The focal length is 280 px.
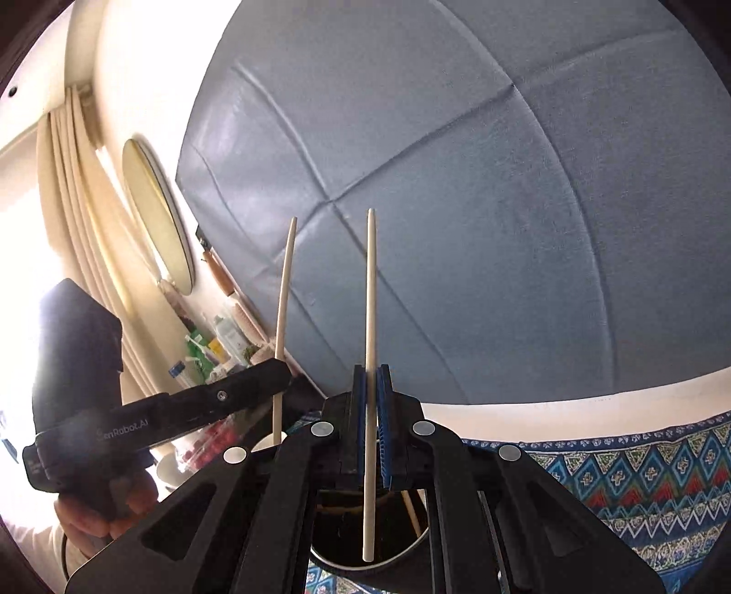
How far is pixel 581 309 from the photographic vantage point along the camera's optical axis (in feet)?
0.602

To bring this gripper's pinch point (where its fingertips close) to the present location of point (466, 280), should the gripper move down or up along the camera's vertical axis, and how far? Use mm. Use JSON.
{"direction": "up", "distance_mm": 57}

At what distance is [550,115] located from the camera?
0.120 m

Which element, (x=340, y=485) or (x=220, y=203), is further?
(x=220, y=203)

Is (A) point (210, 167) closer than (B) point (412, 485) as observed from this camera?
No

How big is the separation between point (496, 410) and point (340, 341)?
251 mm

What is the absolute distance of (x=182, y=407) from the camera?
0.309 feet

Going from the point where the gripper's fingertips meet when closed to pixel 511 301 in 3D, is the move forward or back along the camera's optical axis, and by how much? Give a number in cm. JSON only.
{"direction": "forward", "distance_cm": 9.4}

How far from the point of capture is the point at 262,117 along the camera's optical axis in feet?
0.847

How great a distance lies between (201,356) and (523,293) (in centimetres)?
106.9

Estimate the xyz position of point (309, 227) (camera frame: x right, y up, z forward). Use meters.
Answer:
(-0.065, 0.089, 0.317)

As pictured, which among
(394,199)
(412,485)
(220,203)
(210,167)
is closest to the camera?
(412,485)

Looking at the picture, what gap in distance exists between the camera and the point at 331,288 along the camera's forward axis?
0.361 metres

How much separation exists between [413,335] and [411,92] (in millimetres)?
254

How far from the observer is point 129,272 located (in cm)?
86.4

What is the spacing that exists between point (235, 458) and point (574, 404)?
329 millimetres

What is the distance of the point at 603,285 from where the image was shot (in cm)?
16.0

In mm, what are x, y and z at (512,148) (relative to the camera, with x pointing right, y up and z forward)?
(100, 106, 151)

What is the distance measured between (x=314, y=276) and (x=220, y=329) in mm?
454

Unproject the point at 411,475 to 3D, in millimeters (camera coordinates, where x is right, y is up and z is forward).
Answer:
(13, -47, 66)

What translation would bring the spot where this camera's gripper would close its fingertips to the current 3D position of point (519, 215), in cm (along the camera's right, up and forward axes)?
(11.3, 10.1, 4.8)

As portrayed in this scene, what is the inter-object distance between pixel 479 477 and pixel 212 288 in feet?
2.377

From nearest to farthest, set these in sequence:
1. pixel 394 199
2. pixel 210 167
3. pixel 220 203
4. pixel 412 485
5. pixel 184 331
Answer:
pixel 412 485
pixel 394 199
pixel 210 167
pixel 220 203
pixel 184 331

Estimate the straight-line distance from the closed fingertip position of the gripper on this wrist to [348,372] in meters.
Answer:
0.365

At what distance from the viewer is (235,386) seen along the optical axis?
0.124m

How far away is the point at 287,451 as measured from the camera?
68 millimetres

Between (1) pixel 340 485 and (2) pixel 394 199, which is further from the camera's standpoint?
(2) pixel 394 199
